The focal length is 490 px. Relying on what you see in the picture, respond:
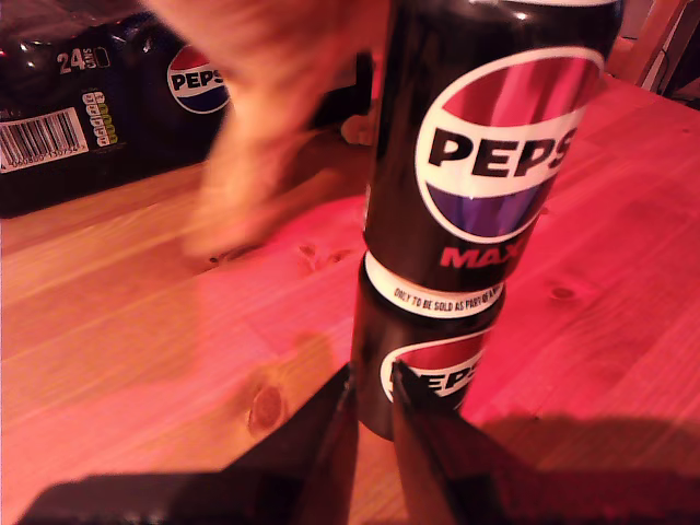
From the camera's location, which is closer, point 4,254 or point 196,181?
point 4,254

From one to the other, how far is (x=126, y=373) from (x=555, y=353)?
0.26 meters

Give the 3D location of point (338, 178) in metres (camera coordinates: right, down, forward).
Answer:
(-0.017, -0.081, 0.447)

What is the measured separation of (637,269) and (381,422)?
256 mm

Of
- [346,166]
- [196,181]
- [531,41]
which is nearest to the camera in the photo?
[531,41]

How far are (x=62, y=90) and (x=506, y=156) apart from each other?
34.1 centimetres

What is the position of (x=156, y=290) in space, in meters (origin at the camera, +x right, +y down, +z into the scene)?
(-0.134, 0.015, 0.332)

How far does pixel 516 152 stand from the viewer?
0.14m

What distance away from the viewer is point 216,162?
1.476ft

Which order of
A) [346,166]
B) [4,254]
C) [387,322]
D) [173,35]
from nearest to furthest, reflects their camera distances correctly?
1. [387,322]
2. [4,254]
3. [173,35]
4. [346,166]

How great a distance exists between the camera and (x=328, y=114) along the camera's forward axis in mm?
512

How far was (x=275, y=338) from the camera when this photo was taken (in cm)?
30.9

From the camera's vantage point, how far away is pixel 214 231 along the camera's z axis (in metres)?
0.38

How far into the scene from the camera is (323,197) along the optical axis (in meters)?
0.42

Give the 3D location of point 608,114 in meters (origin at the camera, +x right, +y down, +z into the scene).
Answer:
(0.298, -0.183, 0.591)

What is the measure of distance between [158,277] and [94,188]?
4.61 inches

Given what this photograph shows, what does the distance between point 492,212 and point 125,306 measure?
25.8cm

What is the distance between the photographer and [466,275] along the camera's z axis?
0.556ft

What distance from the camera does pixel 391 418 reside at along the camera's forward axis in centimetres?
24.5

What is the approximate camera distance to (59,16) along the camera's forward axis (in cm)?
35.7

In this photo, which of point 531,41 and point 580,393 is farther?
point 580,393

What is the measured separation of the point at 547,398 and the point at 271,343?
0.17 meters

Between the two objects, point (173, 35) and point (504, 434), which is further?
point (173, 35)
